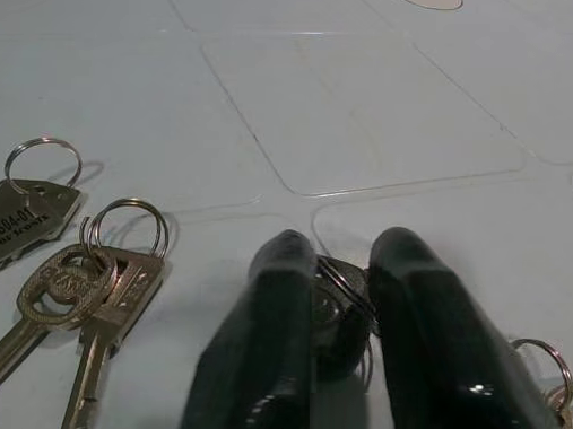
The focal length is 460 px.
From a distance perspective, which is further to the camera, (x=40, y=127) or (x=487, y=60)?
(x=487, y=60)

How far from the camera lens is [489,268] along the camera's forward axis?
0.454ft

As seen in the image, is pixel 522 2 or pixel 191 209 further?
pixel 522 2

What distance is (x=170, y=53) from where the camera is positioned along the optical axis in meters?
0.203

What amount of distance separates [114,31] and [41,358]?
0.157 metres

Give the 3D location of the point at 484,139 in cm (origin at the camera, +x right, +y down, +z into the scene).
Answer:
(8.4, -3.2, 18.9)

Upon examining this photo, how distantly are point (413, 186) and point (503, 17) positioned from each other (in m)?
0.192

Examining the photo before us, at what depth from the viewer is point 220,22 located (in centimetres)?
22.9

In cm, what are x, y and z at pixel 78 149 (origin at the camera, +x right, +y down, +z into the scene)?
(-6.9, -2.2, 15.5)

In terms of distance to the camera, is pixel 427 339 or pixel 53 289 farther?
pixel 53 289

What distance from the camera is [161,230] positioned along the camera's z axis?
135mm

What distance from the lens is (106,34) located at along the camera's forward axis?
0.679 ft

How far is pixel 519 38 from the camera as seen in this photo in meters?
0.265

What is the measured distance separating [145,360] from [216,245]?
0.125 ft

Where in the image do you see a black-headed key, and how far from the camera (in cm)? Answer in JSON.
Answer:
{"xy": [336, 312], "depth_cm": 11.7}

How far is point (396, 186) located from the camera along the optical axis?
6.31 inches

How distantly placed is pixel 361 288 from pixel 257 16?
17.3 centimetres

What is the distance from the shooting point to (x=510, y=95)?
0.216 metres
